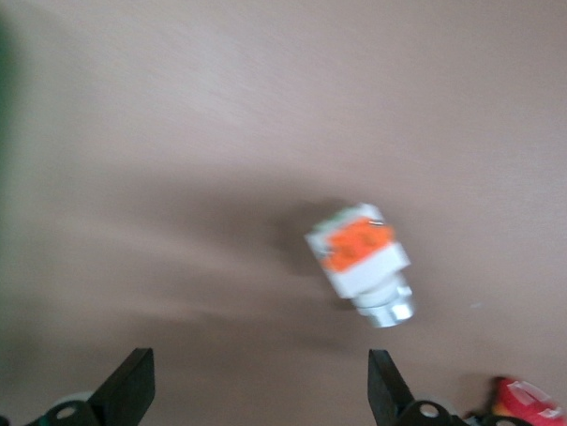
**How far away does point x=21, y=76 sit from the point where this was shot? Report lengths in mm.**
178

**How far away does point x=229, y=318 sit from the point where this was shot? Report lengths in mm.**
214

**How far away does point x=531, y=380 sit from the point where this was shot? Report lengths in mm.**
242

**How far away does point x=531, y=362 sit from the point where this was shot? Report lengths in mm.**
239

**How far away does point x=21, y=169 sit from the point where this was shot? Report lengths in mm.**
187

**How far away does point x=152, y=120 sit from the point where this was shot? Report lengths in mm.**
189

